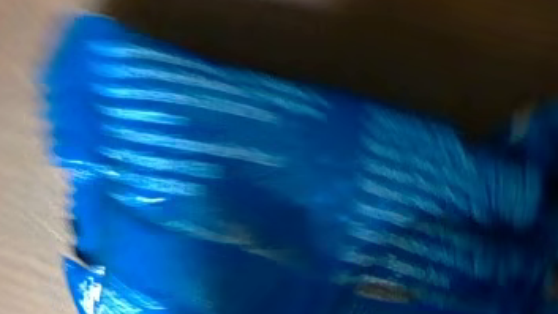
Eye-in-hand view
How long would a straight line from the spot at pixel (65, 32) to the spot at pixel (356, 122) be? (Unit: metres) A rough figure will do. Looks like 0.05 metres.
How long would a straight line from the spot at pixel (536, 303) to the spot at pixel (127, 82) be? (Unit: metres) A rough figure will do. Looks like 0.08 metres.
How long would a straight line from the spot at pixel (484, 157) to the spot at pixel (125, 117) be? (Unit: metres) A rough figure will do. Looks like 0.06 metres.
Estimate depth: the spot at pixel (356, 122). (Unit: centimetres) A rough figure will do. The camera is 9 centimetres from the spot at pixel (356, 122).
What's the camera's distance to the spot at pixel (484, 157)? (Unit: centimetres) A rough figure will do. 9 centimetres.
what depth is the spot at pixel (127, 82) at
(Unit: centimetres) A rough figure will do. Its depth is about 9 centimetres.
